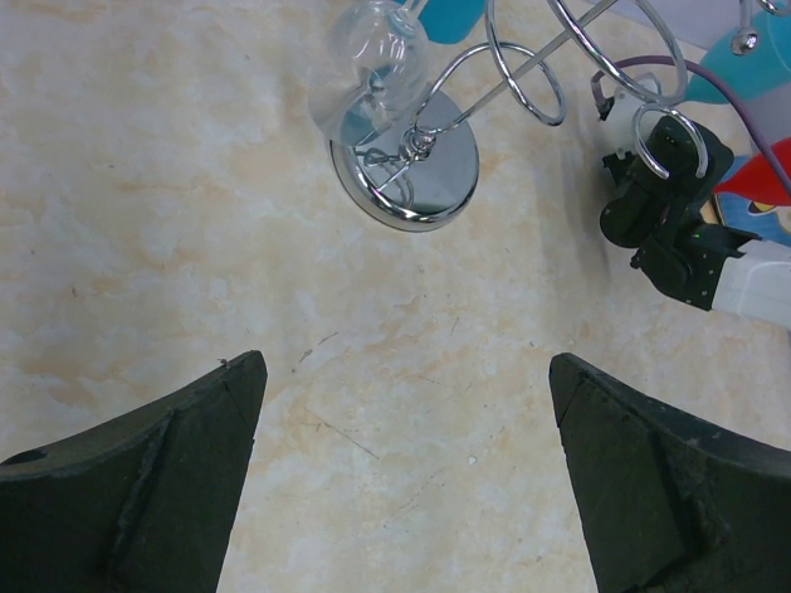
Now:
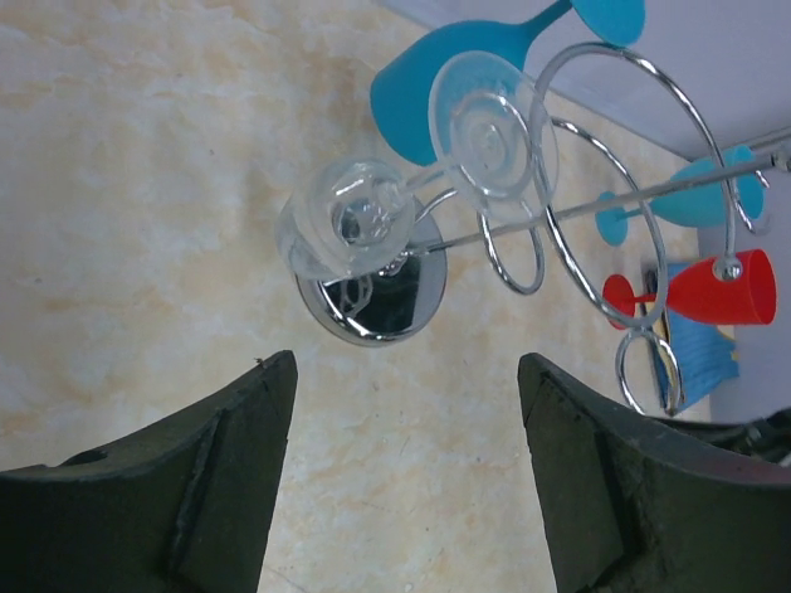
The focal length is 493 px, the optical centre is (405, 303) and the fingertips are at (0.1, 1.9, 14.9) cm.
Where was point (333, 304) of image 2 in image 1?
[372, 185]
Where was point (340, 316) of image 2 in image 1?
[379, 197]
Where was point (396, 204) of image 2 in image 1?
[408, 26]
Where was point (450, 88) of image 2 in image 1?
out of view
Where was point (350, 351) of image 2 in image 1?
[392, 235]
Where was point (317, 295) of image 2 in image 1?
[355, 178]
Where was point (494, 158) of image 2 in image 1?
out of view
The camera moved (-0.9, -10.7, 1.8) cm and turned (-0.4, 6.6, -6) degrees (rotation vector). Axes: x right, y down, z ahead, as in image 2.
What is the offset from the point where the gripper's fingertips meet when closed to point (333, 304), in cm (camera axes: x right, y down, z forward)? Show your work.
Match in image 1: (372, 185)
Lens distortion: small
Corrected for the turn = (372, 185) rotated by (0.4, -6.6, 6) degrees = (327, 174)
Disparity in y = 174 − 304 = -130 px
Pixels from centre = 174 − 303 = -129 px
Depth = (focal length × move down − pixels from centre × move ahead) / disparity = (493 × (-10.7) − (-129) × 1.8) / (-130) = (-5275.1 − (-232.2)) / (-130) = -5042.9 / (-130) = 38.8 cm
Right of the camera = (x − centre x) × depth / focal length = (333 − 405) × 38.8 / 493 = -5.7 cm
Down from the camera = (y − centre y) × depth / focal length = (304 − 303) × 38.8 / 493 = 0.1 cm
Offset = (right, down, depth) − fingertips = (-5.7, 0.1, 38.8) − (0.1, 1.9, 14.9) = (-5.8, -1.8, 23.9) cm
Between the fingers? no
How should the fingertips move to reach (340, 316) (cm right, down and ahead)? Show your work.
Match in image 1: (379, 197)
Lens distortion: small
Corrected for the turn = (379, 197) rotated by (0.4, -6.6, 6) degrees = (333, 187)
Disparity in y = 187 − 316 = -129 px
Pixels from centre = 187 − 303 = -116 px
Depth = (focal length × move down − pixels from centre × move ahead) / disparity = (493 × (-10.7) − (-116) × 1.8) / (-129) = (-5275.1 − (-208.8)) / (-129) = -5066.3 / (-129) = 39.3 cm
Right of the camera = (x − centre x) × depth / focal length = (340 − 405) × 39.3 / 493 = -5.2 cm
Down from the camera = (y − centre y) × depth / focal length = (316 − 303) × 39.3 / 493 = 1.0 cm
Offset = (right, down, depth) − fingertips = (-5.2, 1.0, 39.3) − (0.1, 1.9, 14.9) = (-5.3, -0.9, 24.4) cm
Between the fingers? no
